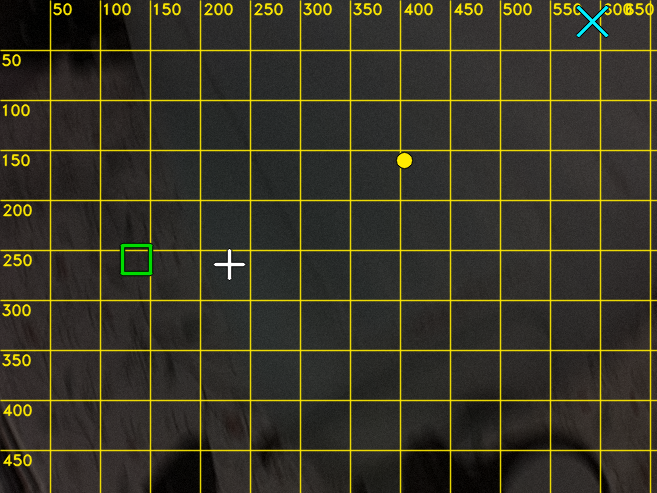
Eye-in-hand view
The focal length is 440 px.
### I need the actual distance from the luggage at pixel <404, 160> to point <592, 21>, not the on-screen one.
Estimated: 0.109 m.

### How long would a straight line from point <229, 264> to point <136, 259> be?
My estimate is 0.315 m.

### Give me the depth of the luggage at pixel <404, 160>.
Depth: 0.117 m.

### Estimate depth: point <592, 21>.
Maybe 0.136 m.

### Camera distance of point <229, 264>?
That's 0.114 m.

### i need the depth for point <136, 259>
Roughly 0.387 m from the viewpoint.

